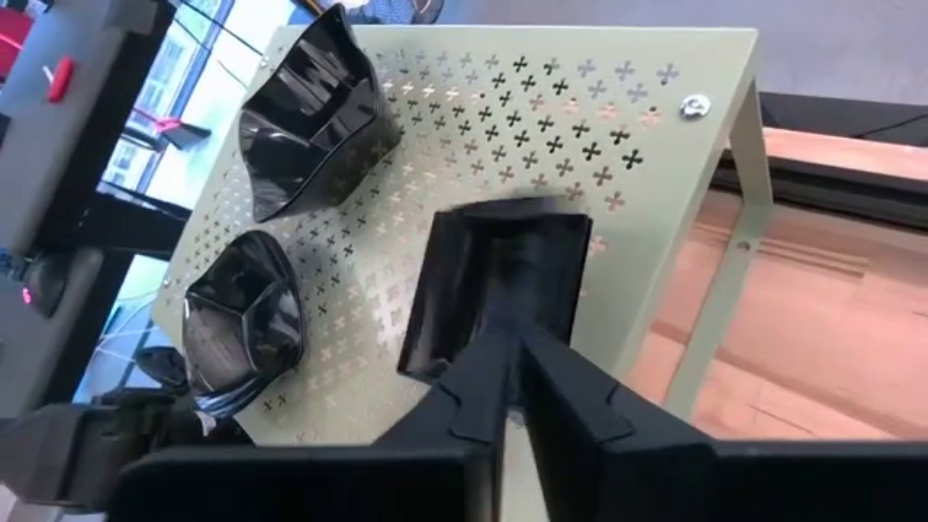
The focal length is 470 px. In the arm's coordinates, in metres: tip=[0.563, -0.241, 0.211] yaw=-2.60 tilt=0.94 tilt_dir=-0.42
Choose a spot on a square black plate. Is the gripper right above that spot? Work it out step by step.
Square black plate: at (500, 268)
Where the gripper would land: (717, 402)
Offset right in the picture ~ -0.022 m
Offset up in the picture ~ 0.031 m
Picture right, in the arm's axes = (cos(yaw), sin(yaw)) = (cos(-2.60), sin(-2.60)) = (-0.857, -0.516)
Picture up, in the arm's axes = (-sin(yaw), cos(yaw)) = (0.516, -0.857)
Move = offset right * picture right + offset up * picture up = -0.022 * (-0.857, -0.516) + 0.031 * (0.516, -0.857) = (0.035, -0.015) m
Target = tip + move = (0.563, -0.241) + (0.035, -0.015) = (0.598, -0.256) m
Distance to move = sqrt(0.035**2 + (-0.015)**2) = 0.038 m
Lined up (within 0.02 m)? 0.038 >= 0.02, so no
